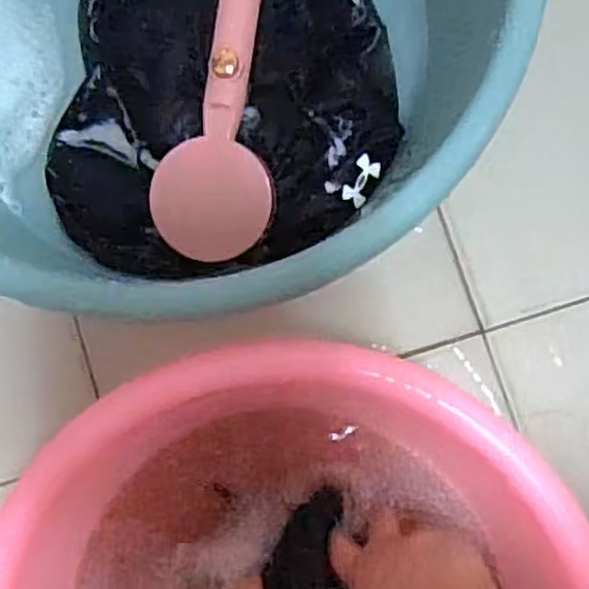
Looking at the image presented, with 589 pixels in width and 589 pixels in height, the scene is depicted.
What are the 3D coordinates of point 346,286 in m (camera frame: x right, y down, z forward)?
(0.040, -0.006, 0.606)

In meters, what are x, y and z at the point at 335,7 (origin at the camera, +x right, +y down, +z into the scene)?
(0.031, -0.219, 0.589)

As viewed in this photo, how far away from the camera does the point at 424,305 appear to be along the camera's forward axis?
0.60 meters

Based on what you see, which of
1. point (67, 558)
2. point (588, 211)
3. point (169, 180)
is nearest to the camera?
point (67, 558)

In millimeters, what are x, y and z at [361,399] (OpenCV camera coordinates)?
(41, 66, 478)

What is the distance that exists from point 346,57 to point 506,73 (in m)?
0.18

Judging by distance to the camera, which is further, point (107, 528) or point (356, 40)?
point (356, 40)

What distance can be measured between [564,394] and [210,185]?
310 mm

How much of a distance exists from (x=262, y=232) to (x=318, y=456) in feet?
0.54

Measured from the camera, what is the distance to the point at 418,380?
0.47 m

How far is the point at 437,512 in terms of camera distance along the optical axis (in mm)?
533

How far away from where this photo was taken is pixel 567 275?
2.009ft

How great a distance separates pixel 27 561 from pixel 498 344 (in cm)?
37.0

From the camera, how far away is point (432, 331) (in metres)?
0.60

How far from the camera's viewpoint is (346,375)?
47.7cm

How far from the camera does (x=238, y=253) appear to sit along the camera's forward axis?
55.7cm

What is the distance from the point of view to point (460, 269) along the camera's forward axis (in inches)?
23.63

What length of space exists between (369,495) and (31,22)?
1.459 feet

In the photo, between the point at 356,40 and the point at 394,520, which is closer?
the point at 394,520

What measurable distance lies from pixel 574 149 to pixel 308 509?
1.146 ft

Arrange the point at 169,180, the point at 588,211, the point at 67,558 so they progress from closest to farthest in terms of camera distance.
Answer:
the point at 67,558
the point at 169,180
the point at 588,211

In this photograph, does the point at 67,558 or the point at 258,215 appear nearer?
the point at 67,558

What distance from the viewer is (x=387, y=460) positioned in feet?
1.77
